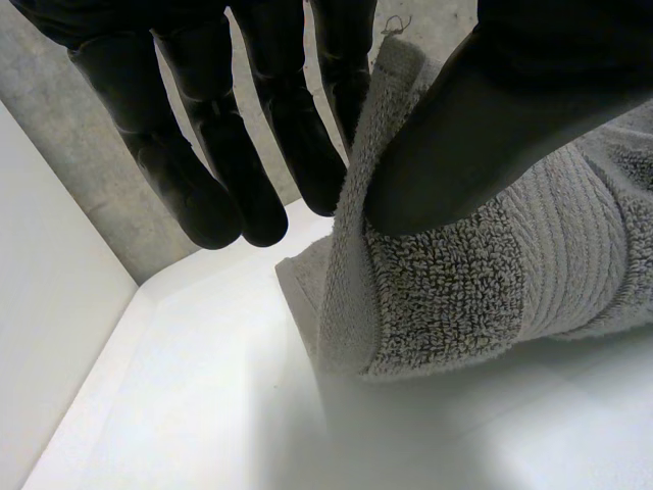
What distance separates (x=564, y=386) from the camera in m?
0.173

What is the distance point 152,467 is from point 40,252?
0.347 meters

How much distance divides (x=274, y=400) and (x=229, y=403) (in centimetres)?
4.0

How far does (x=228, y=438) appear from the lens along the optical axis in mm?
243

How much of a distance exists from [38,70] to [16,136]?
0.098 m

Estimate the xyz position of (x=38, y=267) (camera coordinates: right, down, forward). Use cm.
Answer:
(-33.3, 2.3, 45.7)

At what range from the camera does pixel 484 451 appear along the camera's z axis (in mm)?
165

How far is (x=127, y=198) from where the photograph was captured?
0.631 m

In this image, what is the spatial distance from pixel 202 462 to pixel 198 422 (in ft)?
0.129

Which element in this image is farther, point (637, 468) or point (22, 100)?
point (22, 100)

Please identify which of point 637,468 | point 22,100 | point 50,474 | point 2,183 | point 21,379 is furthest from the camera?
point 22,100

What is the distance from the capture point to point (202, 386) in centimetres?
30.7

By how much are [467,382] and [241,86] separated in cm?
55.3

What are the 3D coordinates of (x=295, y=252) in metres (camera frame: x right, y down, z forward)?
(-0.037, 0.005, 0.461)

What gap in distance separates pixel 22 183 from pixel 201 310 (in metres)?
0.300

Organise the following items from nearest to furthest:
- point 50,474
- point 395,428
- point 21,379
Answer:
point 395,428, point 50,474, point 21,379

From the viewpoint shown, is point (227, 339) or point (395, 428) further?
point (227, 339)

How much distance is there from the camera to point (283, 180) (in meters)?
0.666

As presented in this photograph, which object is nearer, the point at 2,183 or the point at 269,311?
the point at 269,311

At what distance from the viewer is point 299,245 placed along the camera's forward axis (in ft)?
1.555

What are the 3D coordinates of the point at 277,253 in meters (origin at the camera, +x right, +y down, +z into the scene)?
(-0.061, 0.006, 0.486)

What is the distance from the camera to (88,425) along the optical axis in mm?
340

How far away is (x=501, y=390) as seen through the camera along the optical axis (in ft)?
0.610
